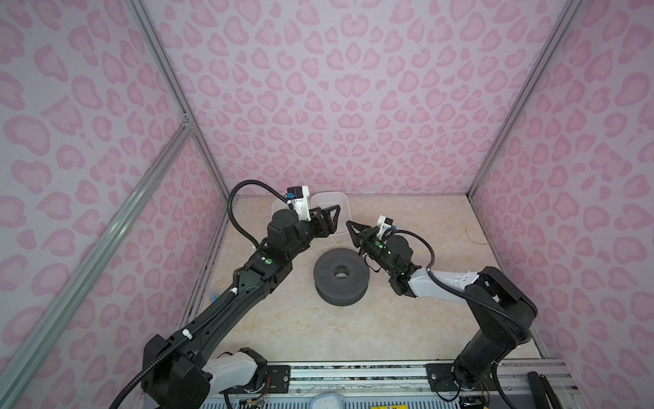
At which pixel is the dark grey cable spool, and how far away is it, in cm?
(345, 287), 86.3 cm
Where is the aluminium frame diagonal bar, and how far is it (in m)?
(120, 224), 0.628 m
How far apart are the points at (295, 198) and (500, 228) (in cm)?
91.3
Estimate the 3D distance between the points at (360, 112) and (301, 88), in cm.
23.0
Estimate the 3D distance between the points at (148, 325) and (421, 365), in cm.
83.2
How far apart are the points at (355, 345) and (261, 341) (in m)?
0.303
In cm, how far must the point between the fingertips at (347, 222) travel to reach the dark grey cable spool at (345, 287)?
22.8
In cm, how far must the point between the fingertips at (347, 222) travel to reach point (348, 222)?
0.6
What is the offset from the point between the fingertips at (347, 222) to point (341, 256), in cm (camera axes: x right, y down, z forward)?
-1.7, 12.8, 12.6
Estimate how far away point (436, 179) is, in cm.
120.5
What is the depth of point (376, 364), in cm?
78.3
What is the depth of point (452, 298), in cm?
56.6
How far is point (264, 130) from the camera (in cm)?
100.6
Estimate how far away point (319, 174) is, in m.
1.175
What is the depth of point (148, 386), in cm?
41.9
